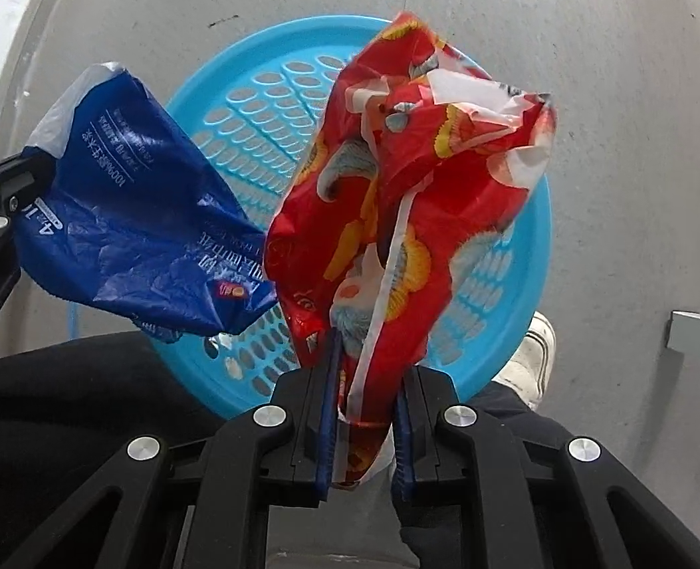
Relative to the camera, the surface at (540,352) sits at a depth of 402 mm.
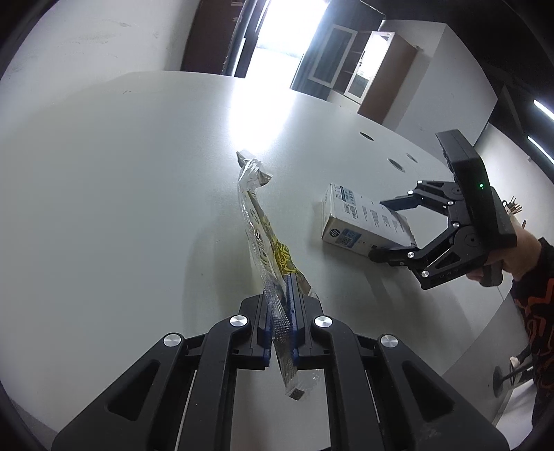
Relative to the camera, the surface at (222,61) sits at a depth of 1628 mm.
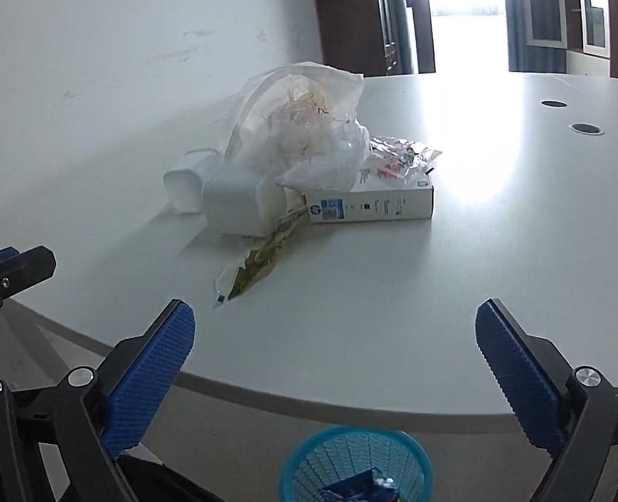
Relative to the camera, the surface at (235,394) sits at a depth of 206 mm.
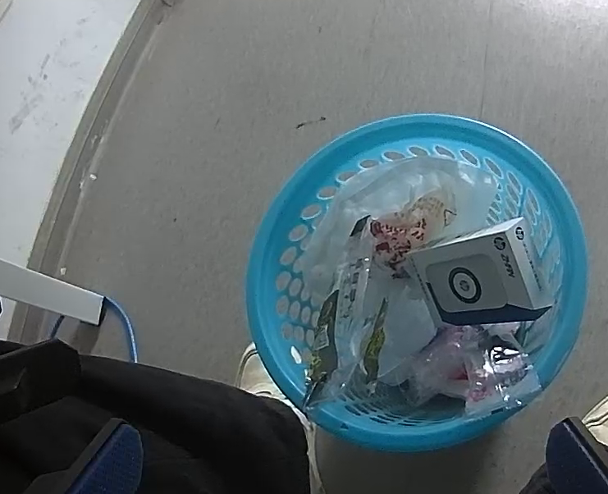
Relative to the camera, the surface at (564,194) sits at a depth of 340 mm.
